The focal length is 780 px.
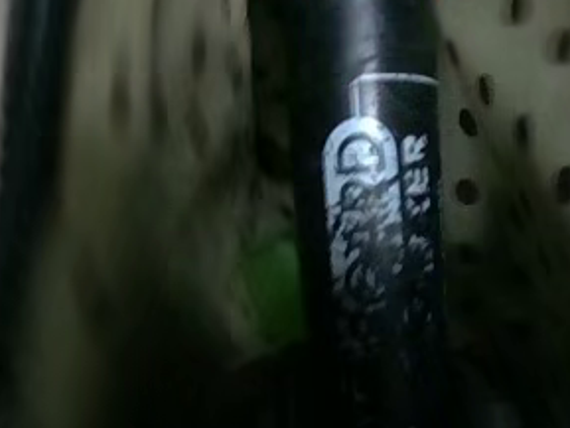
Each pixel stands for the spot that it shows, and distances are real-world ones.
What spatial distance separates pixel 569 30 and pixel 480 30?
0.012 meters

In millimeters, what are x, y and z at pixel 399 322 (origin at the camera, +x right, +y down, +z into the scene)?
(11, 11, 76)

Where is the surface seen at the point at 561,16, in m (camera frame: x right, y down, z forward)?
(0.026, -0.019, 0.076)

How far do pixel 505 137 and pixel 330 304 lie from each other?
0.091 feet

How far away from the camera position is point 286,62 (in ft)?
0.272

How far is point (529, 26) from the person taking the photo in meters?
0.080

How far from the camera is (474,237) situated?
9.7 cm

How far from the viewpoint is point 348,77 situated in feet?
0.256

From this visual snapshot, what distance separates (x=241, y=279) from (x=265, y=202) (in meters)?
0.012

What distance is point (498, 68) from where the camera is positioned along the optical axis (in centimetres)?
8.6

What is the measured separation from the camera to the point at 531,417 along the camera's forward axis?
6.7 centimetres

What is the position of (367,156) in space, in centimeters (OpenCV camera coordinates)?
(0.8, -0.5, 7.8)

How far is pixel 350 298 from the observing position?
0.252 ft

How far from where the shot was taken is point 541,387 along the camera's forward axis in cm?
8.3

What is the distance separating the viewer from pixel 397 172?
0.256 feet
